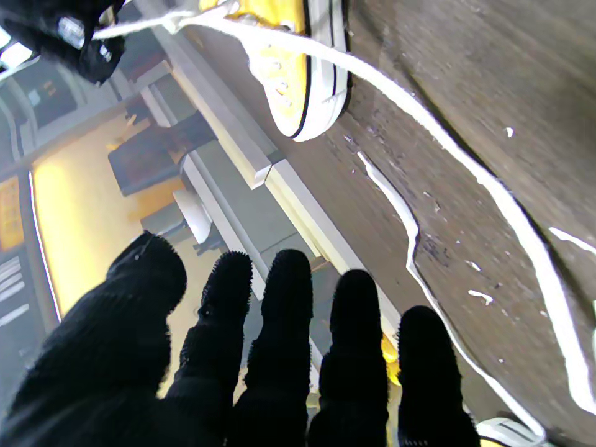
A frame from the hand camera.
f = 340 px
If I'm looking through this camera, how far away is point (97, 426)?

46 mm.

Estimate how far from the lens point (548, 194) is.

154 mm.

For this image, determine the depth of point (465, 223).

222 mm.

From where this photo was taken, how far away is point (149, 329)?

63 mm.

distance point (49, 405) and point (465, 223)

227 mm.

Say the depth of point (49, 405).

48 mm.

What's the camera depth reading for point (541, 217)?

164 mm.

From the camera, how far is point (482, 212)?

202 mm.

